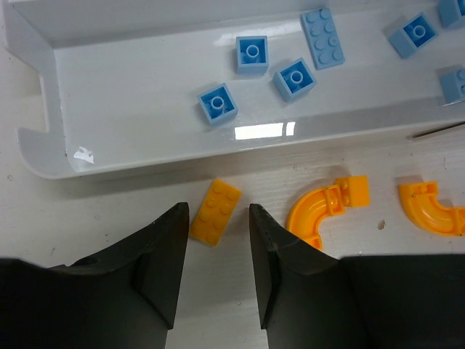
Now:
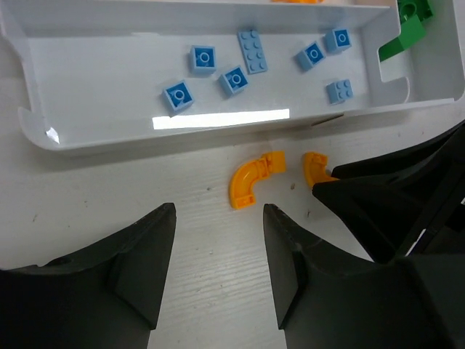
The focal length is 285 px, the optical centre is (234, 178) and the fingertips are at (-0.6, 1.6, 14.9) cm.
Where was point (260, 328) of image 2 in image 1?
out of view
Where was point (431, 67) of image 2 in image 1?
out of view
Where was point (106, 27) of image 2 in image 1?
[136, 28]
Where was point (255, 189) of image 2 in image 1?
[323, 228]
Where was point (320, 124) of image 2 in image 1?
[429, 135]
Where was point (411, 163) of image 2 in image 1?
out of view
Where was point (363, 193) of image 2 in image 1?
out of view
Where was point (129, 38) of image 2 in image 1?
[163, 38]
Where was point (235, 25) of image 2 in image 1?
[297, 6]
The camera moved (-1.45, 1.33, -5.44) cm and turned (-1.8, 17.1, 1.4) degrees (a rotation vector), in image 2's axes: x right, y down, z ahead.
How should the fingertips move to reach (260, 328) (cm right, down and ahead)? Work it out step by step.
Same point in image 1: out of view, so can't triangulate
Depth: about 21.9 cm
Right of the camera = (x - centre x) * depth / focal length = (260 - 234) * 21.9 / 285 = 2.0 cm
Down from the camera = (y - centre y) * depth / focal length = (328 - 178) * 21.9 / 285 = 11.5 cm
Offset = (right, down, depth) - fingertips = (2.0, 11.5, 21.9) - (-0.6, 1.6, 14.9) = (2.6, 9.9, 7.0) cm
Between the fingers? no
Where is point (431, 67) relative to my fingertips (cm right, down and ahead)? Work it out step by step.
Same point in image 1: out of view, so can't triangulate
Depth: about 26.3 cm
Right of the camera: about 18.5 cm
Down from the camera: about -10.3 cm
Offset = (right, down, depth) - fingertips = (18.5, -10.3, 26.3) - (-0.6, 1.6, 14.9) = (19.1, -11.9, 11.4) cm
Between the fingers? no
